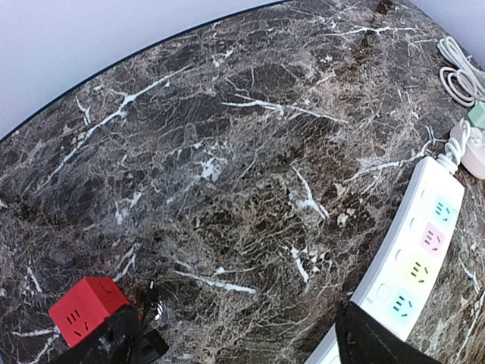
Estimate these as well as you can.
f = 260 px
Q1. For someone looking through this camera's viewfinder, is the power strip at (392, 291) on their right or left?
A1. right

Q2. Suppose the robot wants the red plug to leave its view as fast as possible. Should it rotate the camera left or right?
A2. right

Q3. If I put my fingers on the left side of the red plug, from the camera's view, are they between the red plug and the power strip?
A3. no

